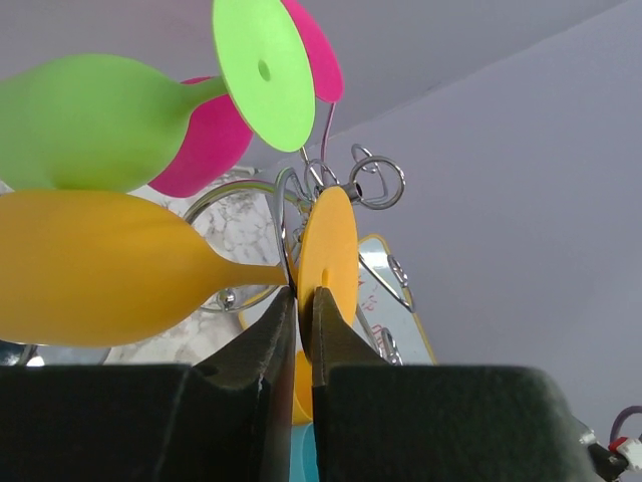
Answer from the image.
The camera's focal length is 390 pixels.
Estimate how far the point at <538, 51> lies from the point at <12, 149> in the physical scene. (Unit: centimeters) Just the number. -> 80.9
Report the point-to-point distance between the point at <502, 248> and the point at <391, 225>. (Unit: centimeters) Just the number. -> 21.8
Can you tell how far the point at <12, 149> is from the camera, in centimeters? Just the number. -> 16.1
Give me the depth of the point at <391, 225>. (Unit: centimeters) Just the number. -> 82.3
